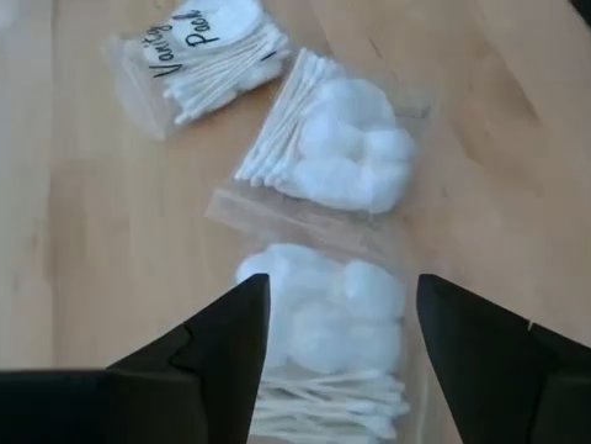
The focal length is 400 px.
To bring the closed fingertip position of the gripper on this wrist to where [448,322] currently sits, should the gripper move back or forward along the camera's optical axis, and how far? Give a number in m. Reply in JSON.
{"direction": "back", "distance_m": 0.025}

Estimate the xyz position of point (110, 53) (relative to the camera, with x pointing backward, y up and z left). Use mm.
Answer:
(-275, 114, 126)

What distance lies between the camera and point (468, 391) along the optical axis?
0.08 m

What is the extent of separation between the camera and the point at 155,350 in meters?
0.07

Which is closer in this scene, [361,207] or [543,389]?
[543,389]

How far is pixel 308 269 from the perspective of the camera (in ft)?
0.57

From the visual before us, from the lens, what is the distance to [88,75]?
0.27 m

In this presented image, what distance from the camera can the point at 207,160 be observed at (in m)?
0.23

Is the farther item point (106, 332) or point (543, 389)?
point (106, 332)

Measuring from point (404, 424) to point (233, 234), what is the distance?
11.8 centimetres

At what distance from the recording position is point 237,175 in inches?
8.35

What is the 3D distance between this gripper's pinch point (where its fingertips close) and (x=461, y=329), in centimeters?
3.6

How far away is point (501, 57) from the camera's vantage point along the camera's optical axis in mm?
230

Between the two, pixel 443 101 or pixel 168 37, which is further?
pixel 168 37

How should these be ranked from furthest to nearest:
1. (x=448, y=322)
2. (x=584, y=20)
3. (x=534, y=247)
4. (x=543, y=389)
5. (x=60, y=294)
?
(x=584, y=20) → (x=60, y=294) → (x=534, y=247) → (x=448, y=322) → (x=543, y=389)

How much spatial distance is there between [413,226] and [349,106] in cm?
6.7

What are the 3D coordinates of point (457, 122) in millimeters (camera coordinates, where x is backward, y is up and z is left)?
(-216, 55, -89)

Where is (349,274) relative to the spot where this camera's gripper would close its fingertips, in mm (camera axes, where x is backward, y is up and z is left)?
(-67, -3, -10)

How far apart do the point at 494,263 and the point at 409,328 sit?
2.02 inches

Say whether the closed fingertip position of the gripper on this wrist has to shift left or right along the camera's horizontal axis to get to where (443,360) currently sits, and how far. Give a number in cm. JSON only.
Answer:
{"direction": "right", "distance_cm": 1.9}

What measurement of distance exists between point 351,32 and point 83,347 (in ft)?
0.78

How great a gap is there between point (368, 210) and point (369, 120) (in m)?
0.04

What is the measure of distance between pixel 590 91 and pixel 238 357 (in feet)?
0.79

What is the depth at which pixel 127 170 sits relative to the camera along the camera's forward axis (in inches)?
9.24

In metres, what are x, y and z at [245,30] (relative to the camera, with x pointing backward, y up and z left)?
(-0.237, 0.113, 0.029)

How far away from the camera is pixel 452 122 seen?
0.711ft

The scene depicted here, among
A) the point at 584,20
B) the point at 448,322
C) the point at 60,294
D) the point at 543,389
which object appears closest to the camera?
the point at 543,389
